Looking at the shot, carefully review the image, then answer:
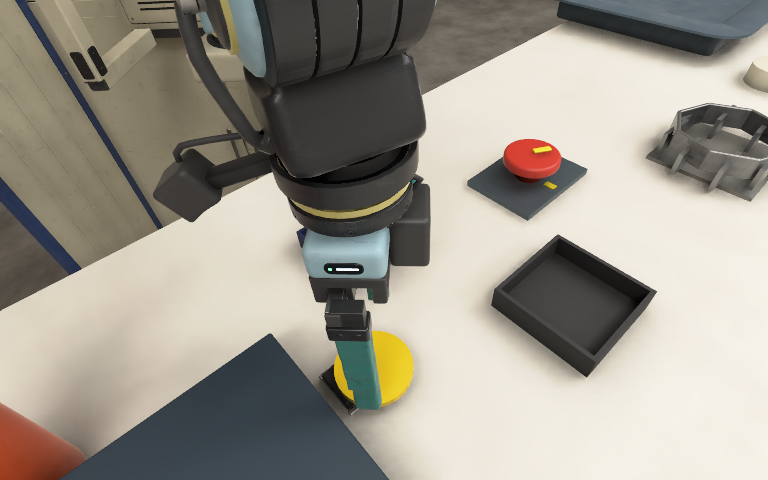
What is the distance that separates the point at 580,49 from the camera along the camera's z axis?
2.560 ft

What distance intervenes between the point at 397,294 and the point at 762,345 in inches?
12.50

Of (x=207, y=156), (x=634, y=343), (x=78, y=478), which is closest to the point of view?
(x=78, y=478)

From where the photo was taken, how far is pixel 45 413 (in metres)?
0.362

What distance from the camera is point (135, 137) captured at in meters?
1.110

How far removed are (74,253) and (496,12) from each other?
3.236 metres

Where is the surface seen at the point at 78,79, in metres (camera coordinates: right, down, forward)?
(-0.716, -0.376, 1.002)

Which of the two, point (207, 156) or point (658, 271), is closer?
point (658, 271)

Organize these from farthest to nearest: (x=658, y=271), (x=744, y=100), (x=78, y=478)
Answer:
(x=744, y=100)
(x=658, y=271)
(x=78, y=478)

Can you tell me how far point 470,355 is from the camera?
1.229 feet

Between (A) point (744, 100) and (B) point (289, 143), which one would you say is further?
(A) point (744, 100)

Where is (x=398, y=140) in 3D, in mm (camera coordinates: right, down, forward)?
(6, -42, 179)

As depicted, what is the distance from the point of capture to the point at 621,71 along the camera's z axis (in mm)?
714

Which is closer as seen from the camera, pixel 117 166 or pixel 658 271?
pixel 658 271

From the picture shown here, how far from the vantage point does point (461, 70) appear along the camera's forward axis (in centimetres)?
260.4

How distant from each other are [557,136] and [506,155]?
138mm

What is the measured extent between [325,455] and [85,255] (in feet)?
3.431

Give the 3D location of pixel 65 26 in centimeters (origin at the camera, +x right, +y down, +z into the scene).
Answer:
(-47.2, -31.6, 63.3)

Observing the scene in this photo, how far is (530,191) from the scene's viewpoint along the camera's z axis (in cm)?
50.7

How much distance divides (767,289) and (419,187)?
391 mm

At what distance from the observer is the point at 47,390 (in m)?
0.376

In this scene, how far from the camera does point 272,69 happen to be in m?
0.140

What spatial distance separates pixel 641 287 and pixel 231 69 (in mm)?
657
